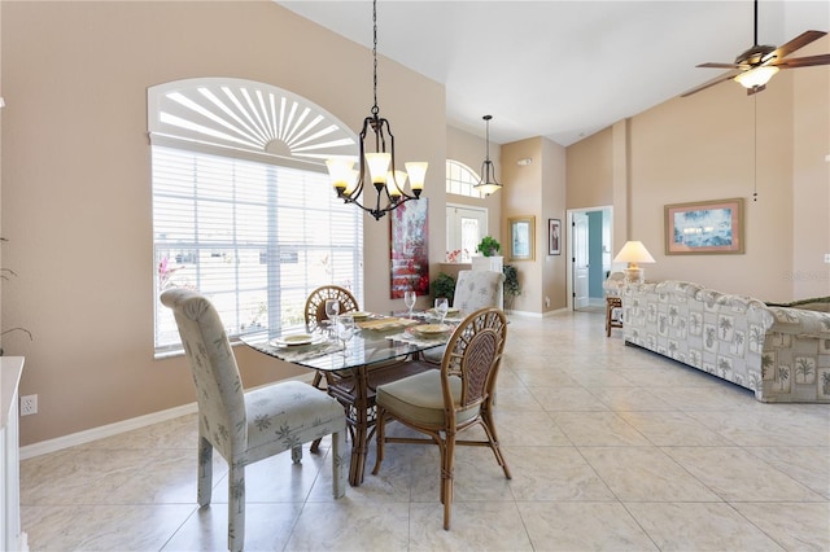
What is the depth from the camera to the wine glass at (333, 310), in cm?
236.5
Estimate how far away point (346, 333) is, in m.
2.030
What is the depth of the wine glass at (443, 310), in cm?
264.8
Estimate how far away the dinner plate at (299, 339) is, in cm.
210.4
